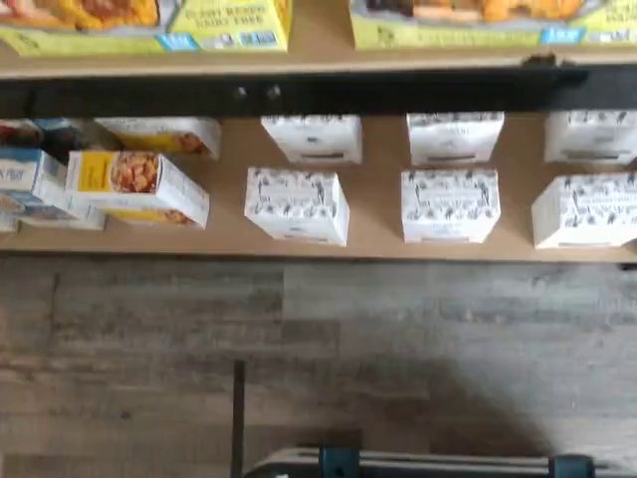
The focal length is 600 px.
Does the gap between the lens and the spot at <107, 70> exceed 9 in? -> yes
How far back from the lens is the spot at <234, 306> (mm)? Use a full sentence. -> The z-distance from the camera to the spot at <234, 306> is 1042 mm.
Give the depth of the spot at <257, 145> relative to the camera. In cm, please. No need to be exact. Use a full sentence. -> Looking through the camera, the spot at <257, 145> is about 102 cm away.
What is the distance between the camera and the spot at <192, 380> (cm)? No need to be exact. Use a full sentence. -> The spot at <192, 380> sits 103 cm from the camera.
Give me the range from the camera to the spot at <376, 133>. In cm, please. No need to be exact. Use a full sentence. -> The depth of the spot at <376, 133> is 99 cm.
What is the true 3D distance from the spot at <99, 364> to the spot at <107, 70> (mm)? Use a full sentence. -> distance from the spot at <99, 364> to the spot at <107, 70> is roughly 832 mm
